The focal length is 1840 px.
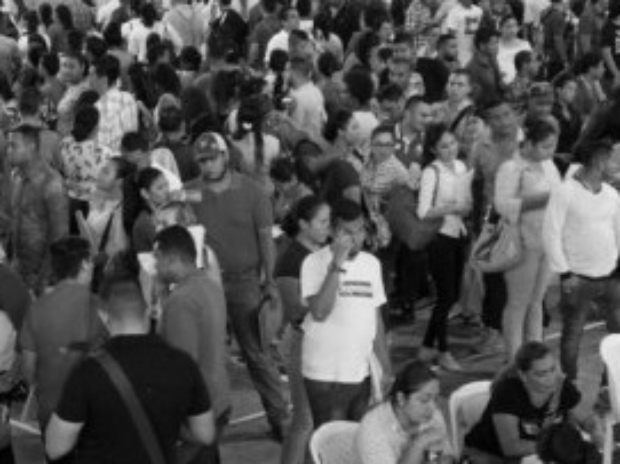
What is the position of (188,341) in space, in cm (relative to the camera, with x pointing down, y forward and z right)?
(44, 739, -49)

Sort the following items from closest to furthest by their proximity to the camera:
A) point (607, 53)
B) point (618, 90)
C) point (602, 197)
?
point (602, 197), point (618, 90), point (607, 53)

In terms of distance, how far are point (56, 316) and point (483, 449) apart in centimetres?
183

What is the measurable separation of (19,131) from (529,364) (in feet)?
11.5

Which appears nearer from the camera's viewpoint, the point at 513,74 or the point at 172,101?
the point at 172,101

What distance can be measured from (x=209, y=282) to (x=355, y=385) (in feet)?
3.23

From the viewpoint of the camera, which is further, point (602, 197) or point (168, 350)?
point (602, 197)

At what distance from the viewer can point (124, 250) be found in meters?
9.27

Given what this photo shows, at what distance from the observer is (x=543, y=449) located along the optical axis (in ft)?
20.5

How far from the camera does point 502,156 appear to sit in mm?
10535

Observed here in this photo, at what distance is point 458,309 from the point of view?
480 inches

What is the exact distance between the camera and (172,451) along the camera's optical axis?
6043 mm

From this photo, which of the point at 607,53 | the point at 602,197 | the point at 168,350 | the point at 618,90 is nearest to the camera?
the point at 168,350

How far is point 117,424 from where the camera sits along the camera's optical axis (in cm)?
590

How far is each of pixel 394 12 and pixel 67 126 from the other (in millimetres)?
8055

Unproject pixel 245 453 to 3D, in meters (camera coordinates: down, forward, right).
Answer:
(1.15, 9.53, -0.33)

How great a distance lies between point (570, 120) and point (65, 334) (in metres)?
6.41

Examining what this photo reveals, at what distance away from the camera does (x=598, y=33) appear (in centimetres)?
1640

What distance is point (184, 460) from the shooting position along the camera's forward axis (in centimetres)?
660

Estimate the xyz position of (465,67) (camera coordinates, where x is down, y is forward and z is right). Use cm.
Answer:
(-124, 1408, 116)

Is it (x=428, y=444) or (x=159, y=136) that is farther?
(x=159, y=136)

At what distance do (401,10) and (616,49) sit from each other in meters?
3.84

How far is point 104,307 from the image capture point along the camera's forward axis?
6.24 meters
